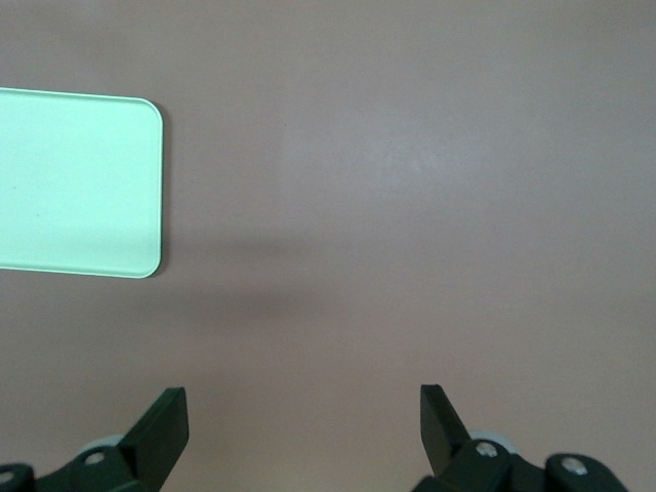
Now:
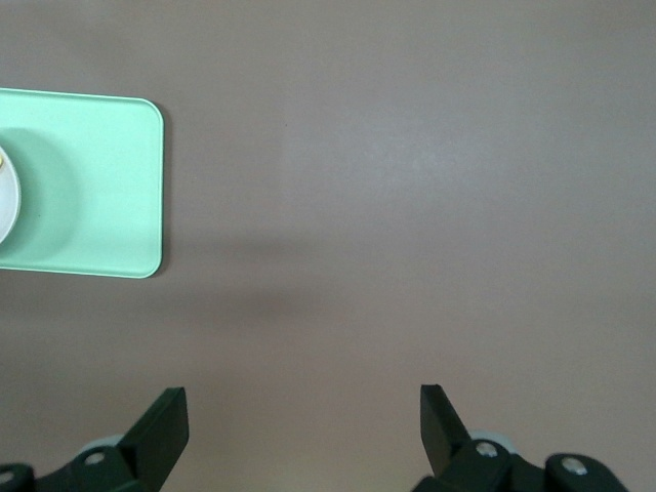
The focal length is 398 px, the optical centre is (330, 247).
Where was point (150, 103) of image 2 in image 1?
[149, 102]
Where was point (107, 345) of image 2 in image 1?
[105, 346]
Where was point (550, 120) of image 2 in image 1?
[550, 120]
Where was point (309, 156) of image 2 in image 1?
[308, 156]
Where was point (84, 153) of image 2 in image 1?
[83, 152]
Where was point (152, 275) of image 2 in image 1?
[151, 275]
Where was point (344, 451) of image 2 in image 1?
[344, 451]
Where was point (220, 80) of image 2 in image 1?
[220, 80]
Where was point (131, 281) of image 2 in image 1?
[130, 281]
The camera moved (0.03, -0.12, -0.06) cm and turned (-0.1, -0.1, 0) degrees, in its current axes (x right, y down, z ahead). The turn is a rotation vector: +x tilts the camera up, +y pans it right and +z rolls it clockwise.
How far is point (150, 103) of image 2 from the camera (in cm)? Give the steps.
Match in image 1: (149, 102)
Lens distortion: small
With the camera's turn undone = (149, 102) rotated by (0.1, 0.1, 0) degrees = (150, 101)
Shift in y = 101 - 103 = -2 px, too small to triangulate
Depth ≈ 57.4 cm
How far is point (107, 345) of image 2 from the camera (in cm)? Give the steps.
Match in image 1: (105, 346)
Lens distortion: small
With the camera's turn undone = (105, 346) rotated by (0.1, 0.1, 0) degrees = (106, 345)
Shift in x = 106 - 107 = -1 px, too small to triangulate
Depth ≈ 63.1 cm
